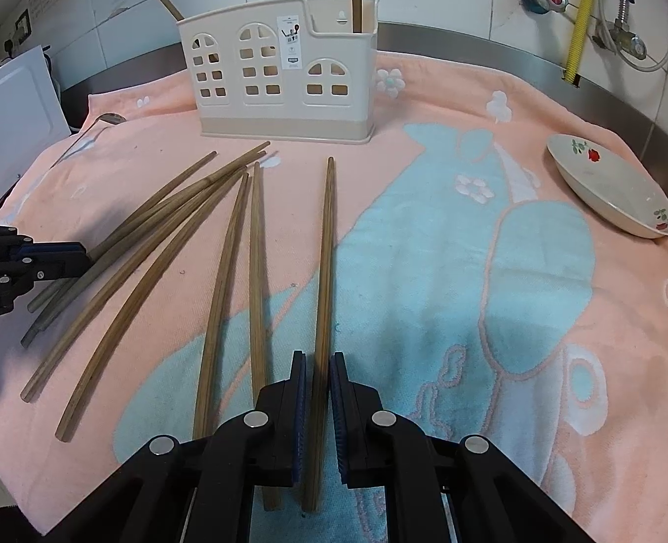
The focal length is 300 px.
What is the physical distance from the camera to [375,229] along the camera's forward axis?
18.5 centimetres

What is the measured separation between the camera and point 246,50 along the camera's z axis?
0.21 metres

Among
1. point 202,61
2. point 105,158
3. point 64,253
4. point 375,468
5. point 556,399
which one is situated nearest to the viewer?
point 375,468

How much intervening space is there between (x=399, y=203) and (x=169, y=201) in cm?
17.4

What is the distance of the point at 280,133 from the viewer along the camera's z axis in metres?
0.27

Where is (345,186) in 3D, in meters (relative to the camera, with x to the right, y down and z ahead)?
(0.009, -0.063, 0.218)

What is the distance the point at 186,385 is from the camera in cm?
11.9

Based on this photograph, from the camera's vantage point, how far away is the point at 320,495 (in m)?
0.09

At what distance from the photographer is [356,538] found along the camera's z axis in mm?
79

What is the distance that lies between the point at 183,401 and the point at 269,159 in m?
0.21

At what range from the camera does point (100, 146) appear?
324 mm

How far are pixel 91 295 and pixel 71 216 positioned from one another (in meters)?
0.14

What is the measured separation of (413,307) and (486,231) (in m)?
0.09

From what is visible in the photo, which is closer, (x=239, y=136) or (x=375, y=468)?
(x=375, y=468)

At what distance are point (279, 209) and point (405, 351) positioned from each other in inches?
4.90

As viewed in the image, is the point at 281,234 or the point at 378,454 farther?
the point at 281,234

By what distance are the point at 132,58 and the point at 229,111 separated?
340 millimetres

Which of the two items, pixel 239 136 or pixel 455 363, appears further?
pixel 239 136

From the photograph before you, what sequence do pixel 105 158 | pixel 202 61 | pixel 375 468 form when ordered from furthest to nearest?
pixel 105 158
pixel 202 61
pixel 375 468

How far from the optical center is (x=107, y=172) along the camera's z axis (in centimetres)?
26.6

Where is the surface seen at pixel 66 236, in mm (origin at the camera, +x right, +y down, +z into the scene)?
(-239, -36, 194)

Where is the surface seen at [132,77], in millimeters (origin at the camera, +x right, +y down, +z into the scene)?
(-348, -353, 368)

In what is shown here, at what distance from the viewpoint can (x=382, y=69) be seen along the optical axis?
0.32 m
